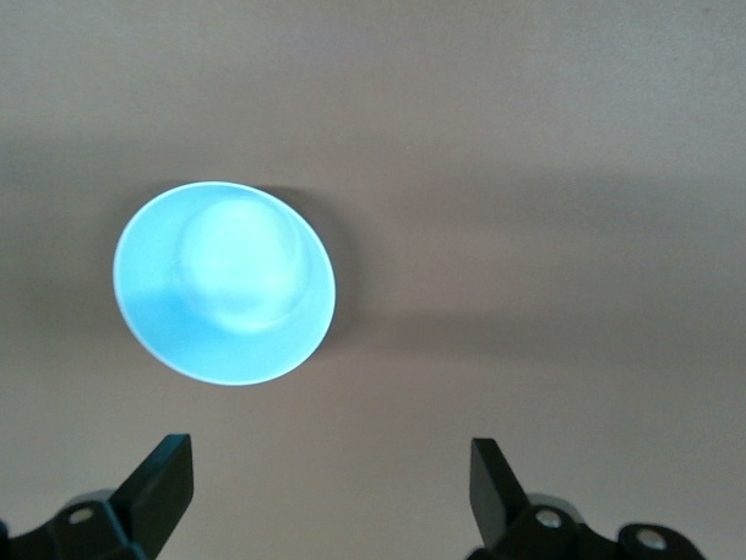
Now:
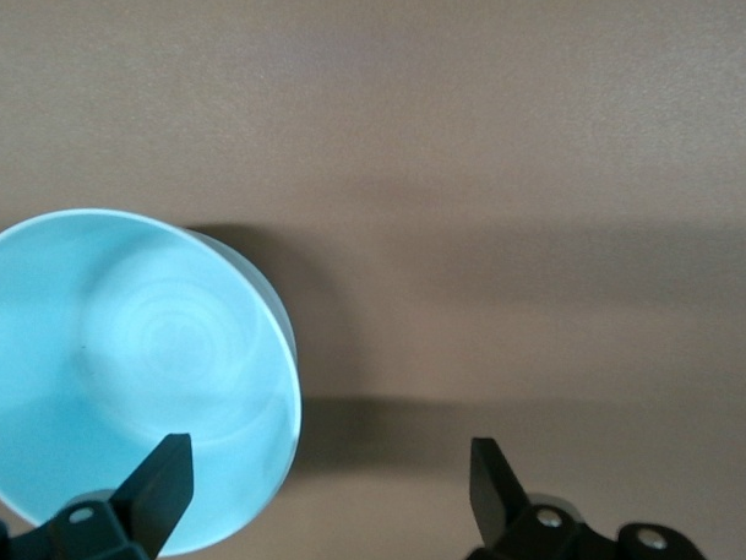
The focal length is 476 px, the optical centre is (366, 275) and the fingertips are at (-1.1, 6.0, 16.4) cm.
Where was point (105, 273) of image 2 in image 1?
[196, 216]
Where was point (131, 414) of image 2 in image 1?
[208, 307]
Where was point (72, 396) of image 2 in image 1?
[172, 294]
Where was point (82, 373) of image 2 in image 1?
[178, 279]
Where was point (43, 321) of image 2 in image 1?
[158, 246]
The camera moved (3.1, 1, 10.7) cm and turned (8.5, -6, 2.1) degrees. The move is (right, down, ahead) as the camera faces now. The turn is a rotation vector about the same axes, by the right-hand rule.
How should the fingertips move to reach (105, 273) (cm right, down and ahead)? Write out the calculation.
Match in image 1: (196, 216)
Lens distortion: small
With the camera's turn undone = (196, 216) rotated by (-8.5, 6, -2.1) degrees = (251, 293)
Shift in x = 251 - 105 = 146 px
Pixels from centre = 251 - 366 = -115 px
Depth = (focal length · move right - pixels from centre · move ahead) / shift = (476 · 3.1 - (-115) · 10.7) / 146 = (1475.6 - (-1230.5)) / 146 = 2706.1 / 146 = 18.5 cm
Right of the camera = (x - centre x) · depth / focal length = (105 - 366) · 18.5 / 476 = -10.1 cm
Down from the camera = (y - centre y) · depth / focal length = (273 - 275) · 18.5 / 476 = -0.1 cm
From the fingertips = (right, down, depth) - fingertips = (-10.1, -0.1, 18.5) - (-1.1, 6.0, 16.4) = (-9.0, -6.1, 2.1) cm
Between the fingers? no
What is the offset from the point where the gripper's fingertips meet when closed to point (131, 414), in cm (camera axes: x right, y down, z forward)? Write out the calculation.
Match in image 1: (208, 307)
Lens distortion: small
With the camera's turn undone = (208, 307) rotated by (-8.5, 6, -2.1) degrees = (261, 382)
Shift in x = 261 - 131 = 130 px
Pixels from centre = 261 - 366 = -105 px
Depth = (focal length · move right - pixels from centre · move ahead) / shift = (476 · 3.1 - (-105) · 10.7) / 130 = (1475.6 - (-1123.5)) / 130 = 2599.1 / 130 = 20.0 cm
Right of the camera = (x - centre x) · depth / focal length = (131 - 366) · 20.0 / 476 = -9.9 cm
Down from the camera = (y - centre y) · depth / focal length = (414 - 275) · 20.0 / 476 = 5.8 cm
From the fingertips = (right, down, depth) - fingertips = (-9.9, 5.8, 20.0) - (-1.1, 6.0, 16.4) = (-8.8, -0.2, 3.6) cm
Between the fingers? no
